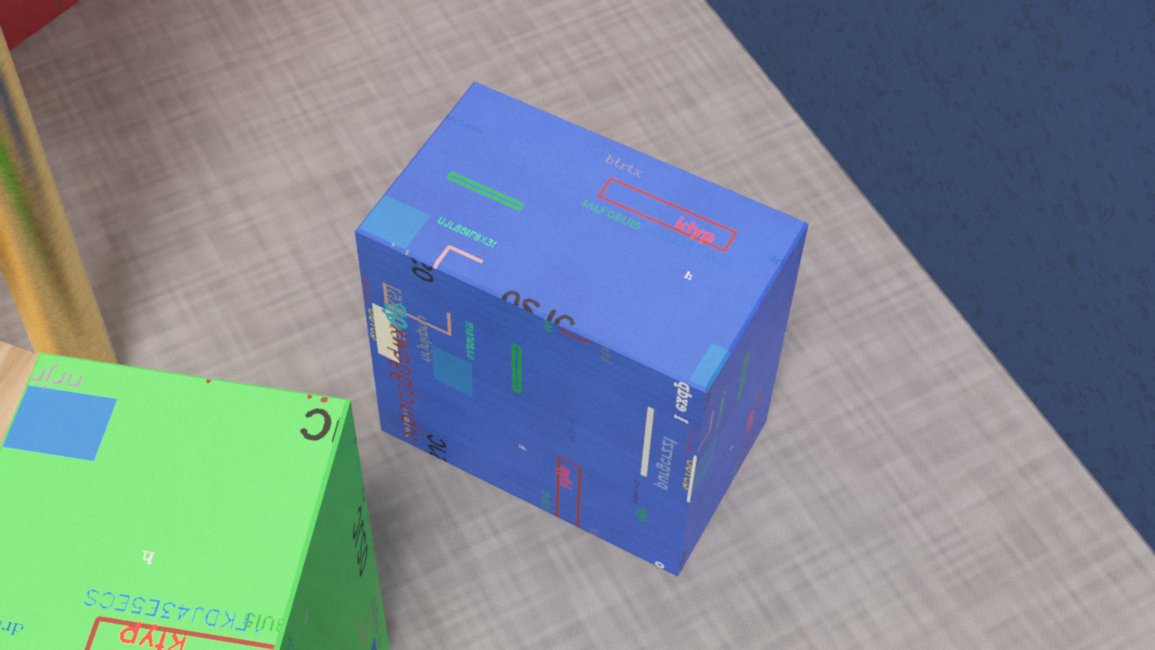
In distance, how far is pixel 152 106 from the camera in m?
0.540

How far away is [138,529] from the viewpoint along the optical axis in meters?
0.317

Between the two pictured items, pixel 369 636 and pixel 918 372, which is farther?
pixel 918 372

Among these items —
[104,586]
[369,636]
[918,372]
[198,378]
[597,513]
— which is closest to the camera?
[104,586]

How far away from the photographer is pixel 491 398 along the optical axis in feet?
1.402

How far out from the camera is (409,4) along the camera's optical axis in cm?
56.8

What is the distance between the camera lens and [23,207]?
0.403 metres

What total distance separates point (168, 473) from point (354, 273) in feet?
0.608

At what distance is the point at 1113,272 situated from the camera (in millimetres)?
613

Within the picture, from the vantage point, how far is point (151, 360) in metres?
0.485

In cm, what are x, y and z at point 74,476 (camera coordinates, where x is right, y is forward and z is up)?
(-9.5, 32.3, -2.8)

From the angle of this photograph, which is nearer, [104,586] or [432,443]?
[104,586]

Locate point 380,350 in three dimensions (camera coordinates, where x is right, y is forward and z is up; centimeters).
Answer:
(-5.0, 43.8, -0.7)

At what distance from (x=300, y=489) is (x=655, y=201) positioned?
0.410ft

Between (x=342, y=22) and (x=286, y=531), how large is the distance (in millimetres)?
282

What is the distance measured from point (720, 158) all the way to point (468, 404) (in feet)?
0.462

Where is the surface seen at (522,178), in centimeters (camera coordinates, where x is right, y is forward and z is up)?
(-1.3, 41.0, 3.5)

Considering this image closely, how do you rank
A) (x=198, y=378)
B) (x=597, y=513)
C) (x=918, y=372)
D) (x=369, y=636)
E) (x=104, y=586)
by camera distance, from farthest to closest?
(x=918, y=372) → (x=597, y=513) → (x=369, y=636) → (x=198, y=378) → (x=104, y=586)

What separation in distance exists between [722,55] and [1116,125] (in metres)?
0.138

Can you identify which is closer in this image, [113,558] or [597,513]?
[113,558]

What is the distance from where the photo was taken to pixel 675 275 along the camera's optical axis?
39.4cm

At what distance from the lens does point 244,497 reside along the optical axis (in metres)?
0.321

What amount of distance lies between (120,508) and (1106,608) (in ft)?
0.853
